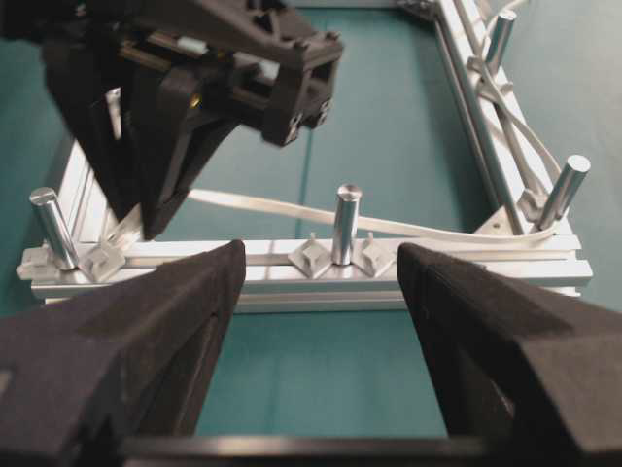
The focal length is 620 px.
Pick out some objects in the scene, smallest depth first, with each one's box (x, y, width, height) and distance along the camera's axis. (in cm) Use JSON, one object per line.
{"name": "metal cylindrical peg", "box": [30, 188, 49, 82], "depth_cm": 29.3}
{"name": "metal cylindrical peg", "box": [331, 184, 32, 82], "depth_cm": 30.5}
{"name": "metal cylindrical peg", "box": [537, 155, 54, 75], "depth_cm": 32.5}
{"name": "white plastic clip", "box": [17, 245, 43, 36], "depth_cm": 33.2}
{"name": "silver aluminum frame", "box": [32, 0, 561, 312], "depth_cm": 33.6}
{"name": "white plastic clip", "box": [288, 234, 44, 45], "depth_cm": 34.0}
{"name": "white plastic clip", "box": [352, 233, 44, 45], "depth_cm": 34.2}
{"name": "metal cylindrical peg", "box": [486, 10, 31, 66], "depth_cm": 42.1}
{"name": "white plastic clip", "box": [466, 56, 48, 47], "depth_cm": 47.2}

